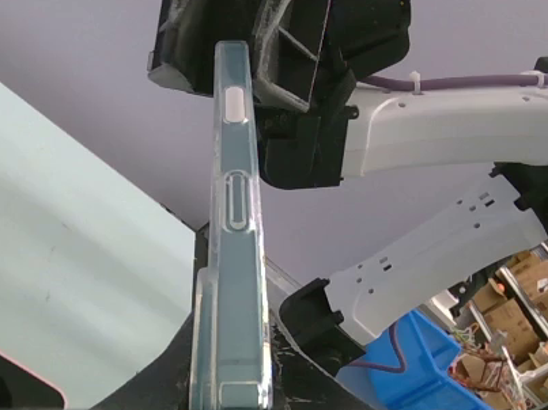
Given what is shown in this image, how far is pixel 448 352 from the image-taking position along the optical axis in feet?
3.242

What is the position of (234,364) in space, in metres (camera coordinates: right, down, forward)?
(-0.006, 0.025, 0.082)

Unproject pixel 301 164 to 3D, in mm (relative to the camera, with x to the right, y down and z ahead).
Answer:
(18, -26, 364)

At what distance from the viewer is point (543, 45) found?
73.7cm

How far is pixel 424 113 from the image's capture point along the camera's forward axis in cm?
38.4

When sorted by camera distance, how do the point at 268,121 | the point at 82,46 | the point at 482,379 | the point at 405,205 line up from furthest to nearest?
1. the point at 482,379
2. the point at 405,205
3. the point at 82,46
4. the point at 268,121

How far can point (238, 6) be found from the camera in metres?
0.220

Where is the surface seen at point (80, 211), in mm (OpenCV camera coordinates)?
(-210, 7, 566)

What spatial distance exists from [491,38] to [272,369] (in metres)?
0.730

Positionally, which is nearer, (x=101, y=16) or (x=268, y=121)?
(x=268, y=121)

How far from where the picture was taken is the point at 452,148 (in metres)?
0.405

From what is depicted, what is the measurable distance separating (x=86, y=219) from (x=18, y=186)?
0.263ft

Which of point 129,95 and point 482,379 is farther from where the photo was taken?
point 482,379

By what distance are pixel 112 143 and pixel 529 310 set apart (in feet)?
13.307

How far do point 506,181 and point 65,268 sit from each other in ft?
1.326

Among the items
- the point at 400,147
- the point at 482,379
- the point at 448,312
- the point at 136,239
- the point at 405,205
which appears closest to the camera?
the point at 400,147

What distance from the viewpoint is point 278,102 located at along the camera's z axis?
238 mm

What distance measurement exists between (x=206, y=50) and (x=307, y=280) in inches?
27.80

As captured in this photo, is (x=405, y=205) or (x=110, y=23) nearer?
(x=110, y=23)

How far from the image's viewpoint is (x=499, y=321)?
420.8 centimetres

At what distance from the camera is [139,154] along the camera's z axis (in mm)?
739

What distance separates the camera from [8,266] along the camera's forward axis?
1.411 ft

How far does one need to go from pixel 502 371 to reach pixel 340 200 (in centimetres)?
331.4
